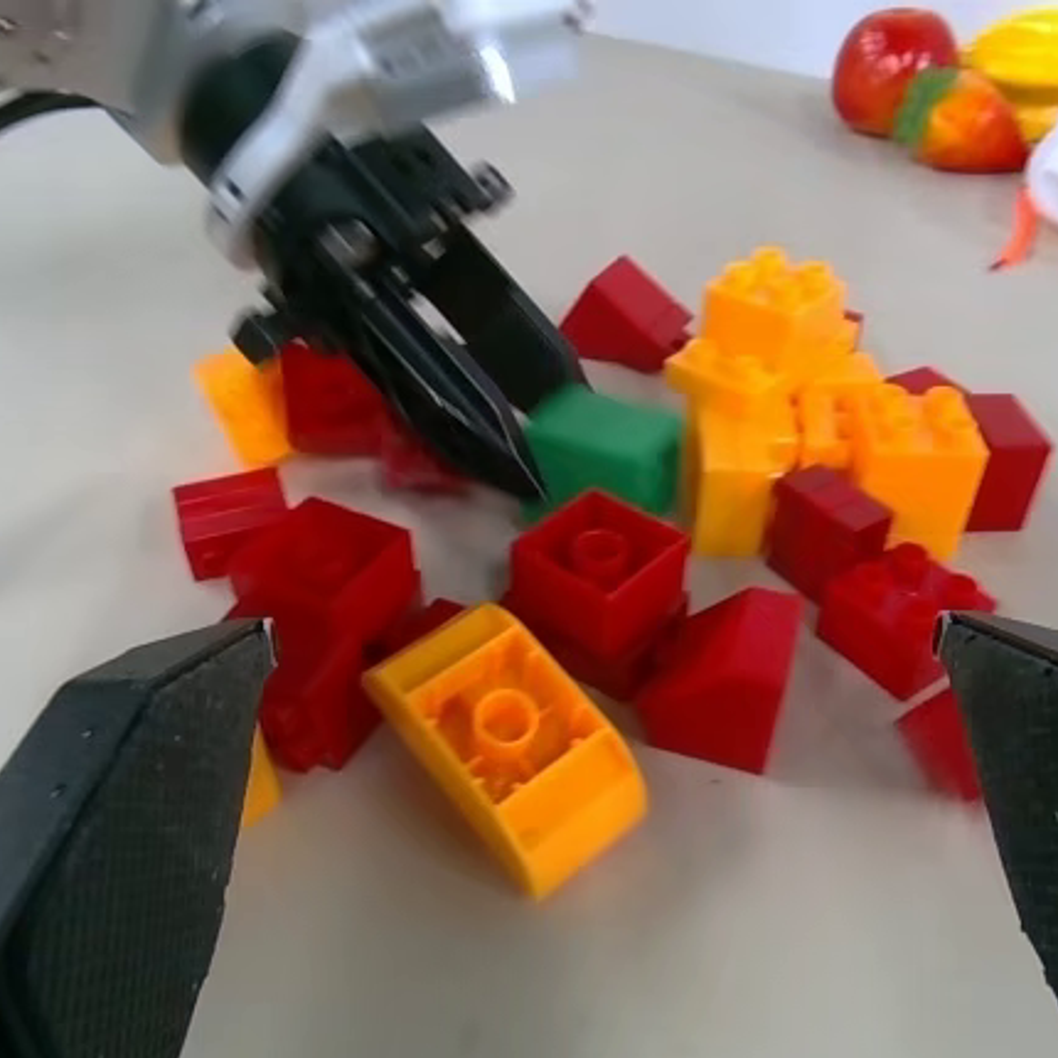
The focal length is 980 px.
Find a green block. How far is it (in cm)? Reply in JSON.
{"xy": [591, 441], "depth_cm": 26.7}
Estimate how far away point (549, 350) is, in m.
0.294
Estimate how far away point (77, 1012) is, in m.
0.061
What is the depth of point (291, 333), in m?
0.258
